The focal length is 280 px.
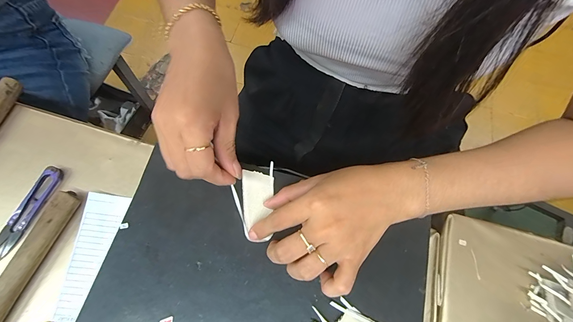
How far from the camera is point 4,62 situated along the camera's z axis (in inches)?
17.40

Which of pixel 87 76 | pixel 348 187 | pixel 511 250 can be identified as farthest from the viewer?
pixel 87 76

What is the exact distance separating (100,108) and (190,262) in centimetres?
85.9

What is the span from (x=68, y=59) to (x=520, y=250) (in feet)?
2.47

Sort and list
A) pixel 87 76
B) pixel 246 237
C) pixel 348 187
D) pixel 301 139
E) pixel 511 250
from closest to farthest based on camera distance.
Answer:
1. pixel 348 187
2. pixel 246 237
3. pixel 511 250
4. pixel 301 139
5. pixel 87 76

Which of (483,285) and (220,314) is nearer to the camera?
(220,314)

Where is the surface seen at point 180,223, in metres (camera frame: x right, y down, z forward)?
(-0.106, 0.062, 0.278)

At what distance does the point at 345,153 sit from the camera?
39.4 cm

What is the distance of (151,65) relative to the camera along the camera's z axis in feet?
3.99

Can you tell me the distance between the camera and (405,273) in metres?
0.28

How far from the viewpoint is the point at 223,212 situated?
0.28 meters

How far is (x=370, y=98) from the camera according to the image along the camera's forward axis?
364 millimetres

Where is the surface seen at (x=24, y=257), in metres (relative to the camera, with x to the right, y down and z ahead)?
(-0.248, 0.091, 0.260)

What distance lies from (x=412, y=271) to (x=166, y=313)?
9.21 inches

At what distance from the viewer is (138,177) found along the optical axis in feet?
1.05

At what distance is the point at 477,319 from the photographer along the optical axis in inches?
11.26

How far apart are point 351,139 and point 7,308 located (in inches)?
15.89

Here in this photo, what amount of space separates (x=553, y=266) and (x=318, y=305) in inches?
9.52

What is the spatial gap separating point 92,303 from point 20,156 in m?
0.20

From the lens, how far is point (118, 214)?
0.30 m

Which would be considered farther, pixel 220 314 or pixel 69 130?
pixel 69 130

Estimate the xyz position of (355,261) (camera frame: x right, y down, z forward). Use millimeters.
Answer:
(57, 83, 240)

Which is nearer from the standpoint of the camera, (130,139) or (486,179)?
(486,179)
